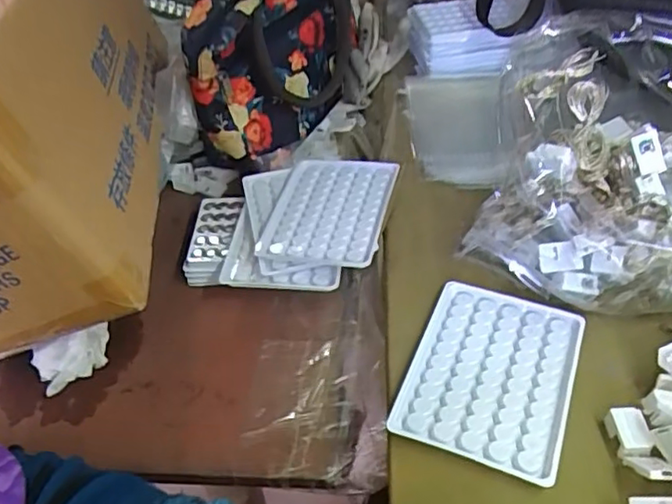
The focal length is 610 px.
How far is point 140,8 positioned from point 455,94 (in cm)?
34.8

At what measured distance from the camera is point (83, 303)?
1.260 feet

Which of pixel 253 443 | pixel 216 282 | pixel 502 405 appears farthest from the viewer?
pixel 216 282

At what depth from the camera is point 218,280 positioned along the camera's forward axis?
0.485 meters

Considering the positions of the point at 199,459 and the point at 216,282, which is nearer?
the point at 199,459

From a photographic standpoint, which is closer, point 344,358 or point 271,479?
point 271,479

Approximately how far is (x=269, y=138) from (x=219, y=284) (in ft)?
0.574

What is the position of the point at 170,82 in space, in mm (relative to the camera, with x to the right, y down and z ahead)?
(-146, -149, 541)

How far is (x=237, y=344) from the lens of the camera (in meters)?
0.468

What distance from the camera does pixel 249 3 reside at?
1.671 feet

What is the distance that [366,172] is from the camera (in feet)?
1.756

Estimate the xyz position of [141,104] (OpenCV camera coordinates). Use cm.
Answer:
(-16.0, -12.1, 50.2)

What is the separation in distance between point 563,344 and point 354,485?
6.37 inches

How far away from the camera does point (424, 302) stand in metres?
0.427

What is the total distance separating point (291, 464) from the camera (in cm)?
39.1

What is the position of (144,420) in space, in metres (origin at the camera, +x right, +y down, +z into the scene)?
(-0.133, 0.117, 0.423)

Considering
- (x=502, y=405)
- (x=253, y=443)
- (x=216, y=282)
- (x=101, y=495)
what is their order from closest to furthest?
(x=101, y=495), (x=502, y=405), (x=253, y=443), (x=216, y=282)

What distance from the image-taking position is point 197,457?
397mm

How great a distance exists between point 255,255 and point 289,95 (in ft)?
0.568

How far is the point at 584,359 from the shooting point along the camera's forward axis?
38.5cm

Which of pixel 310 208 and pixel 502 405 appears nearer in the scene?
pixel 502 405

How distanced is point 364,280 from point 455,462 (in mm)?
178

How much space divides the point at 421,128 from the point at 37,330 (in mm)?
366
